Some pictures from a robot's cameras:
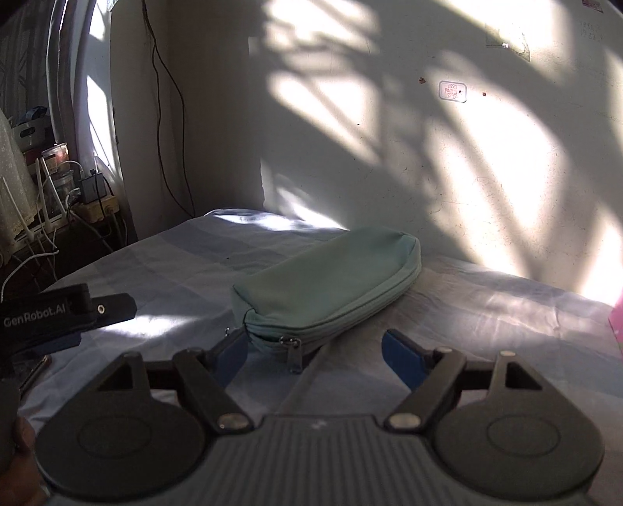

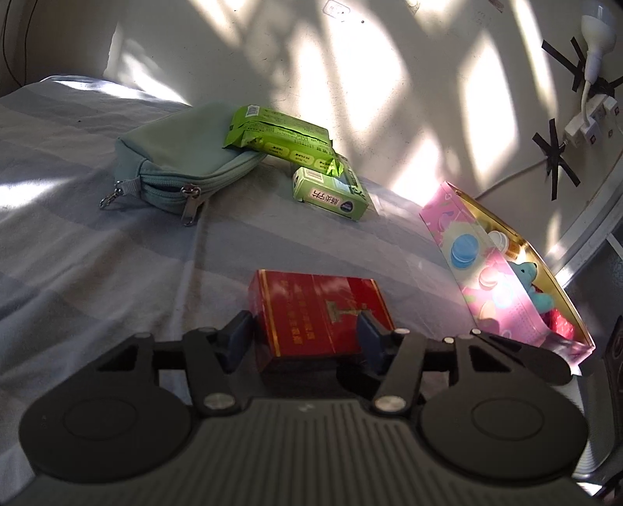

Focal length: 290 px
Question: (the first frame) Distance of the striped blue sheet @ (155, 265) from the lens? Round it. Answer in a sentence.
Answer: The estimated depth of the striped blue sheet @ (155, 265) from the camera is 35 cm.

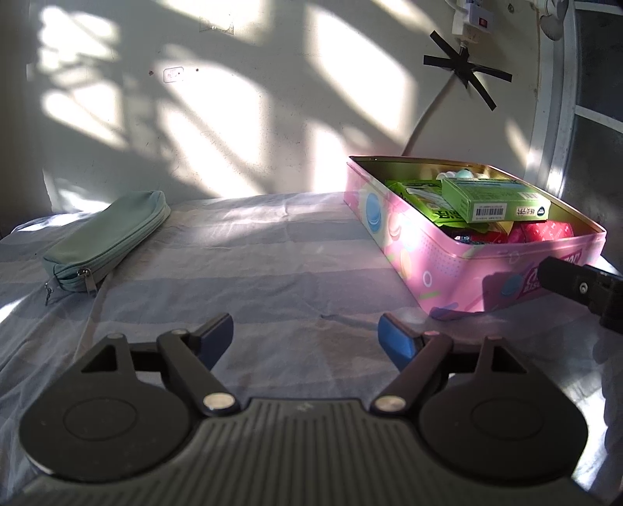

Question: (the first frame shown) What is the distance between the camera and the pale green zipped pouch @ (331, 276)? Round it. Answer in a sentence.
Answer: Seen from the camera, the pale green zipped pouch @ (331, 276) lies at a depth of 28 cm.

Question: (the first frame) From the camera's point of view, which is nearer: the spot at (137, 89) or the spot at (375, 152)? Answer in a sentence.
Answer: Comparing the spot at (137, 89) with the spot at (375, 152), the nearer to the camera is the spot at (375, 152).

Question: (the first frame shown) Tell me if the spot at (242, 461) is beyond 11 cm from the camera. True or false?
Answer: false

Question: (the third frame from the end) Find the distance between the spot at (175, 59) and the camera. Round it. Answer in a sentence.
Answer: The camera sees the spot at (175, 59) at a depth of 45 cm.

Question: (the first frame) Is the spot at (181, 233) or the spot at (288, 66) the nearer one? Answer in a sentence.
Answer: Of the spot at (181, 233) and the spot at (288, 66), the shallower in depth is the spot at (288, 66).

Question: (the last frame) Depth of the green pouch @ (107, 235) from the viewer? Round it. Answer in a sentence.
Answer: Measured from the camera, the green pouch @ (107, 235) is 30 cm away.

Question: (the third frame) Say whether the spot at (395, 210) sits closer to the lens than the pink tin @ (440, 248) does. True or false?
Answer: false

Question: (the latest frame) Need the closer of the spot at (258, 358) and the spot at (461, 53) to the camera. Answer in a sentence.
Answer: Weighing the spot at (258, 358) against the spot at (461, 53) for camera distance, the nearer is the spot at (258, 358).

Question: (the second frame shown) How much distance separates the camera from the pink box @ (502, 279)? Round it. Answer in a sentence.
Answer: The pink box @ (502, 279) appears at a camera distance of 27 cm.

